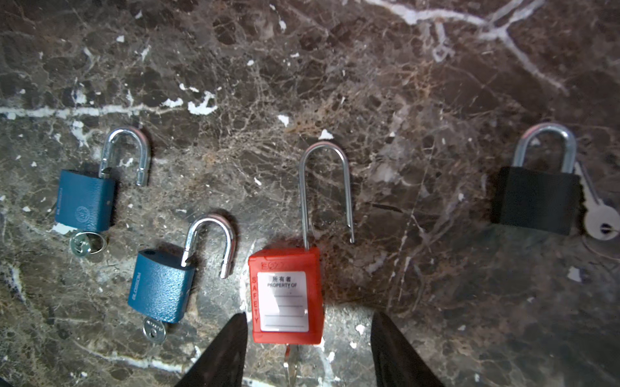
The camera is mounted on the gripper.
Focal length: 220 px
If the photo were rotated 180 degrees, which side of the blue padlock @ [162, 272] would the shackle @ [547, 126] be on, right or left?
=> Left
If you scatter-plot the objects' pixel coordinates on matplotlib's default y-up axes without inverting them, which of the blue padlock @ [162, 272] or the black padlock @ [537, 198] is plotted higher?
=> The blue padlock
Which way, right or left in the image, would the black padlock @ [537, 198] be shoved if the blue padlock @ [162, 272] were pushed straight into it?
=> Right
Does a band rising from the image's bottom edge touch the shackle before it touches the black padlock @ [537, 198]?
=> No
